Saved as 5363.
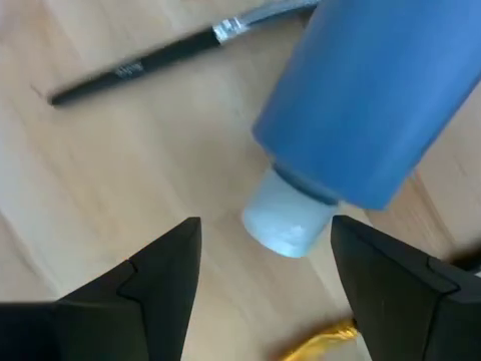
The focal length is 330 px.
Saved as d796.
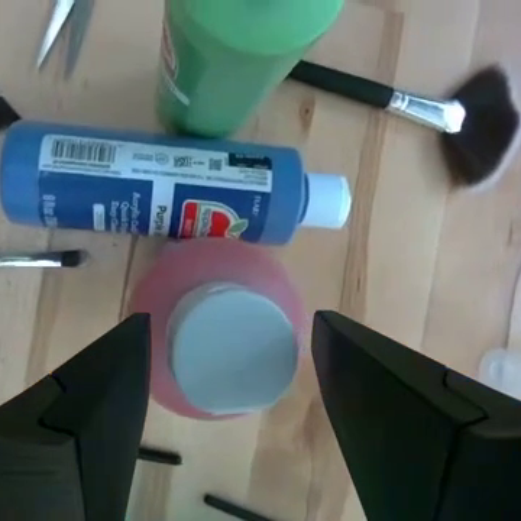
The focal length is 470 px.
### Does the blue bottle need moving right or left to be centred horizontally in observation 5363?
left

